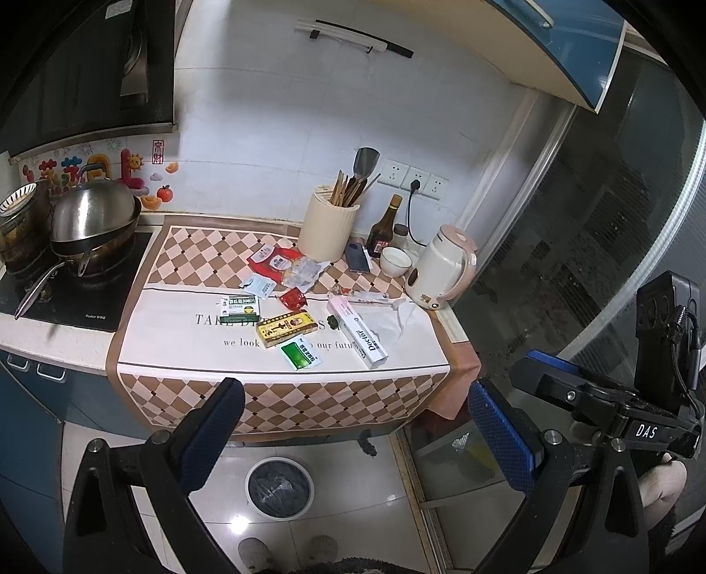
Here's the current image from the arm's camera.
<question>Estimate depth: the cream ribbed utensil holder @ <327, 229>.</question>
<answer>I'd say 79.8cm.</answer>
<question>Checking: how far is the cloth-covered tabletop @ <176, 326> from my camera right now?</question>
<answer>It's about 53.3cm away.</answer>
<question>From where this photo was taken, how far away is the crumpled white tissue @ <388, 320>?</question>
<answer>Looks like 78.5cm.</answer>
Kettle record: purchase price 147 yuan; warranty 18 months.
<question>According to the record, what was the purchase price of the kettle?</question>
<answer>The kettle's purchase price was 147 yuan.</answer>
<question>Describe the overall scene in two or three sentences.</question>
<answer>This is a kitchen with a counter covered by a brown and white diamond-patterned cloth, with several small boxes and packets scattered on it. A holder of utensils, a bottle, a white bowl and a kettle stand toward the back, and a stove with a pan is on the left. Black gripper parts frame the lower part of the view, and a bin sits on the tiled floor.</answer>
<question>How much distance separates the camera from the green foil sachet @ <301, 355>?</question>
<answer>Somewhere near 61.0cm.</answer>
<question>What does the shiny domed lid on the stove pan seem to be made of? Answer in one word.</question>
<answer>Metal</answer>
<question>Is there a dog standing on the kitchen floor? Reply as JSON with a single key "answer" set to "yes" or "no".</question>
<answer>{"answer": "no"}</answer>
